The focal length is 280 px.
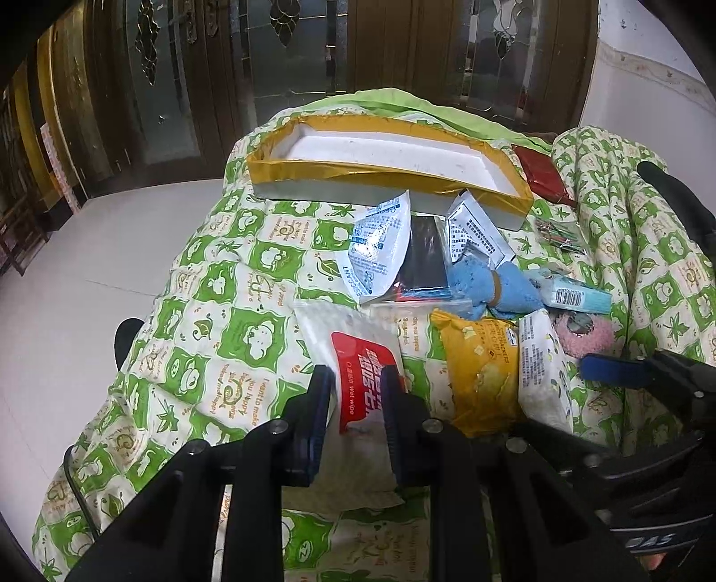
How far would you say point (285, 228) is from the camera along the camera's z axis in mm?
239

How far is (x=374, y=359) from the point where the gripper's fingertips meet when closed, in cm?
1.3

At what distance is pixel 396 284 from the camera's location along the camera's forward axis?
185 mm

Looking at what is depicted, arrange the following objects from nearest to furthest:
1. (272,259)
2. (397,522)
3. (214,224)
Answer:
1. (397,522)
2. (272,259)
3. (214,224)

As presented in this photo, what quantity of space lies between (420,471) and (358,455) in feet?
0.152

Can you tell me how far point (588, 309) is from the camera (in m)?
0.161

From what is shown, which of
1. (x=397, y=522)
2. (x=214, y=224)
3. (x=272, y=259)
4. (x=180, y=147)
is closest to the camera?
(x=397, y=522)

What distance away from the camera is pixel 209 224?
264 millimetres

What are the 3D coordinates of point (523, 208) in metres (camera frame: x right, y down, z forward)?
(0.173, -0.097, 0.237)

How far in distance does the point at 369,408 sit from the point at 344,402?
1.2 cm

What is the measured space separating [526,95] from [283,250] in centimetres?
121.9

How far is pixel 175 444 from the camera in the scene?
11.8 cm

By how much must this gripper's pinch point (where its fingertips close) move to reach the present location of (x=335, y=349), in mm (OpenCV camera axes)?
(-10, -11, 3)

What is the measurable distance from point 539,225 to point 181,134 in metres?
1.651

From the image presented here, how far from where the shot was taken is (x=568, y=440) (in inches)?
3.12

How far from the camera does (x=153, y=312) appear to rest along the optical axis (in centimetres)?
21.7

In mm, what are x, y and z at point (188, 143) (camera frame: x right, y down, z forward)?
(-928, -868, 1119)

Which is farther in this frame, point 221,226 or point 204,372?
point 221,226

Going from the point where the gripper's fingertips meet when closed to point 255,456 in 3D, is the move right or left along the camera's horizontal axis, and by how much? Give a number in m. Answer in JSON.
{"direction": "left", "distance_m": 0.027}

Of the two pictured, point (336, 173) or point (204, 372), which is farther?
point (336, 173)

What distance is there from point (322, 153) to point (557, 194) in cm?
34.7

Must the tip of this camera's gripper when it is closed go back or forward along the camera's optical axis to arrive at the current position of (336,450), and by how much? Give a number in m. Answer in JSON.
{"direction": "back", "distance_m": 0.029}

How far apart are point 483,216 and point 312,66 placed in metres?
1.111

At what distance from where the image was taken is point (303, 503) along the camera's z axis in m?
0.101

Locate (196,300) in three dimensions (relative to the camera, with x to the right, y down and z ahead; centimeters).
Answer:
(-13.0, -0.1, 19.6)

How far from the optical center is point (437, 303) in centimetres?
18.2

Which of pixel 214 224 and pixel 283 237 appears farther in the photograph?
pixel 214 224
